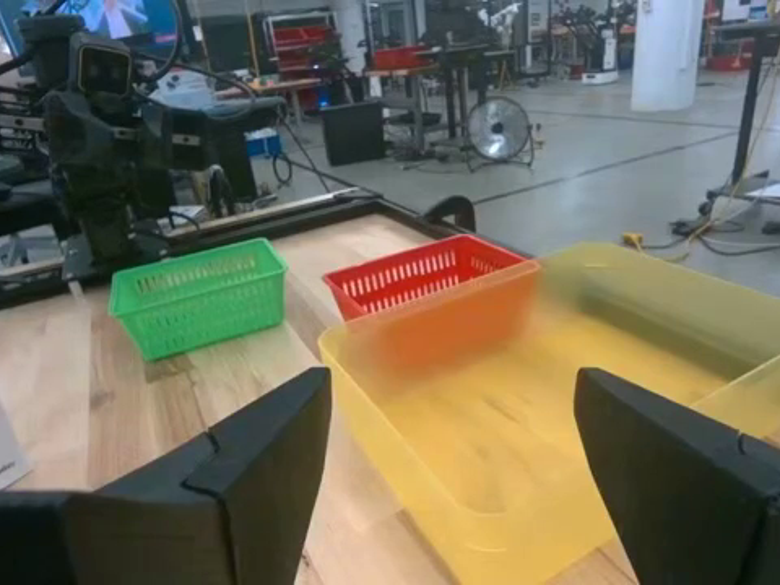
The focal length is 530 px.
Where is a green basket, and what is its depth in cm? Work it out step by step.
Location: (195, 299)
Endpoints: (119, 319), (284, 280)
Size in the image = √((284 - 119)² + (319 - 280)²) = 170 px
Actual size ≈ 14.1 cm
Depth = focal length · actual size / size in the image = 530 · 14.1 / 170 = 44.0 cm
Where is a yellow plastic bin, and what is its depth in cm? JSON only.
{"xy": [462, 424], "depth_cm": 34.9}
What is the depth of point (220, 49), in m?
4.490
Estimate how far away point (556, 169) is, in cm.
405.6
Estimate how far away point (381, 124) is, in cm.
488.2
